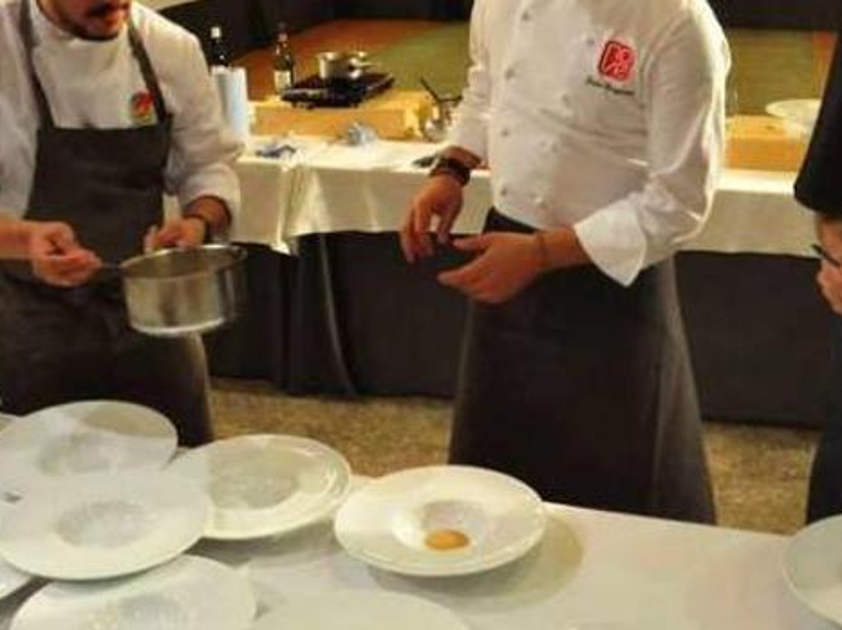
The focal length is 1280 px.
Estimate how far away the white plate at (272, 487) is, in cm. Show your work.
Edge pixels: (175, 471), (333, 448)
Actual size ≈ 19.2 cm
Size in pixels = √((333 − 175)² + (471 − 448)²) = 160 px
Depth = focal length × actual size ÷ size in pixels = 1280 × 19.2 ÷ 160 = 153.6 cm
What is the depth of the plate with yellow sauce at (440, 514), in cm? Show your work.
Edge pixels: (332, 521), (548, 521)
Actual size ≈ 24.3 cm
Size in pixels = 548 − 332 = 216 px
Depth = focal length × actual size ÷ size in pixels = 1280 × 24.3 ÷ 216 = 144.0 cm
